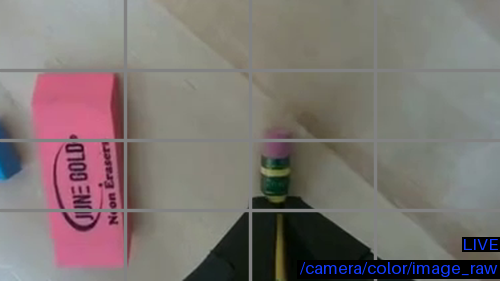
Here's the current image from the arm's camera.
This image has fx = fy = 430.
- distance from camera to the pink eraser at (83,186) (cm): 10.3
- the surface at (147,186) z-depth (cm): 10.8
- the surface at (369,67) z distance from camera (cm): 10.1
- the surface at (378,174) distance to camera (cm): 10.8
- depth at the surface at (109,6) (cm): 9.7
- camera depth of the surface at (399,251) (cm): 11.3
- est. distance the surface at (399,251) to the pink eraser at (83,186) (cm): 8.2
